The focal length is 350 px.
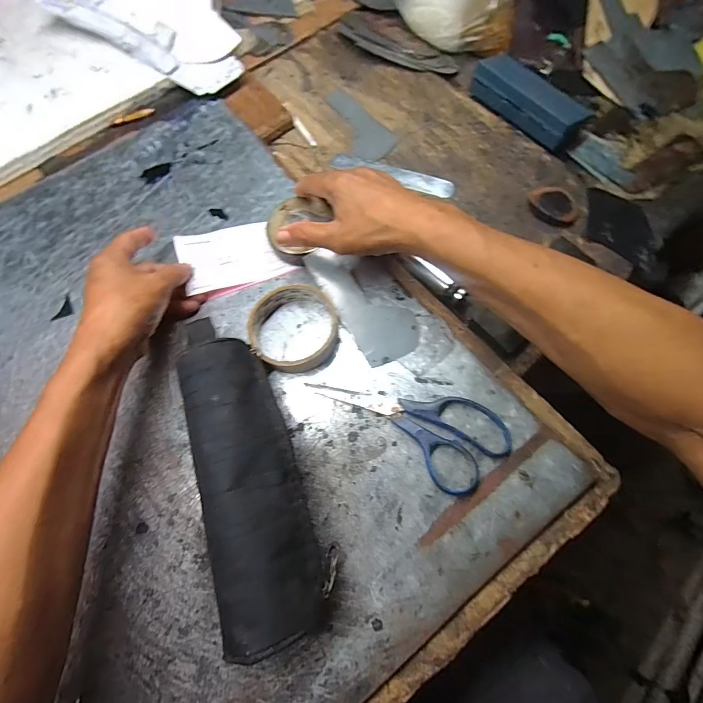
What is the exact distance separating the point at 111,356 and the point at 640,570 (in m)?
1.366

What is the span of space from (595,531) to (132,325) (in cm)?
133.7

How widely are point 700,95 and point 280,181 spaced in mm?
609

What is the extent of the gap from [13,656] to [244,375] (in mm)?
193

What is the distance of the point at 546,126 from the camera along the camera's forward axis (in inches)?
17.60

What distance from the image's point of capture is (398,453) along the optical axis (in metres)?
0.304

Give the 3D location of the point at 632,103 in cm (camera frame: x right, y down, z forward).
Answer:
(39.8, -35.1, 49.9)

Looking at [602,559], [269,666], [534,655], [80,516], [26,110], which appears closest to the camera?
[80,516]

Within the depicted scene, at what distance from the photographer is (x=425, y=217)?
264mm

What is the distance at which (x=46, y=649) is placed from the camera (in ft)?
0.658

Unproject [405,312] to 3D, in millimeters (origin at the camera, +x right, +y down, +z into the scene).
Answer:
(53, -39, 345)

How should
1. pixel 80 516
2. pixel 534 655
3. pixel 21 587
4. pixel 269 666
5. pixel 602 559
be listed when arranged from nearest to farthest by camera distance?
pixel 21 587
pixel 80 516
pixel 269 666
pixel 534 655
pixel 602 559

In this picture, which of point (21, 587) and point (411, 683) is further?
point (411, 683)

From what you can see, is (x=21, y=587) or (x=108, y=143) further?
(x=108, y=143)

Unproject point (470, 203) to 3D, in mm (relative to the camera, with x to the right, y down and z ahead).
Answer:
(146, -181, 429)

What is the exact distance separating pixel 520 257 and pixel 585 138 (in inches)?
15.23

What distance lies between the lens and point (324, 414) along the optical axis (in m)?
0.321

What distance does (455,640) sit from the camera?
25.9 centimetres

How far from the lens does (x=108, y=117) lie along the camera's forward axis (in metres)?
0.457

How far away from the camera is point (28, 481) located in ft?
0.701

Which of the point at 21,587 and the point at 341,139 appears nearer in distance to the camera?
the point at 21,587

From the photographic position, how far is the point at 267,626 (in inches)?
8.35

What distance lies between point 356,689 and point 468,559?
118 mm
